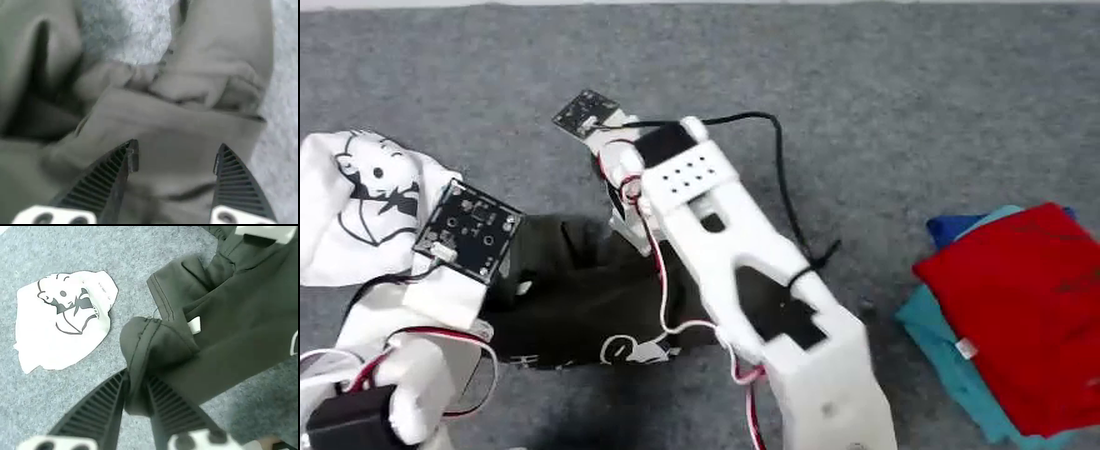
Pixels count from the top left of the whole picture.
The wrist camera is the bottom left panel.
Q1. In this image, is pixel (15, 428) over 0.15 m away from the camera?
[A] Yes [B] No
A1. A

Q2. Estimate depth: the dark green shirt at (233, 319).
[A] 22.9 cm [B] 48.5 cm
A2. A

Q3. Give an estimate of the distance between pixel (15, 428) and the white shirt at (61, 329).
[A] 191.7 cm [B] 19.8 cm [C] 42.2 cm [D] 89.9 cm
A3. B

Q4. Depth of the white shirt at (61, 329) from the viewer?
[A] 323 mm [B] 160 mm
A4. A

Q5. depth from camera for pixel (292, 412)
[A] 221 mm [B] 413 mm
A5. A

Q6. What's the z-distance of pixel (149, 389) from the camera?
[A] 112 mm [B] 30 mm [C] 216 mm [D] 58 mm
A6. A

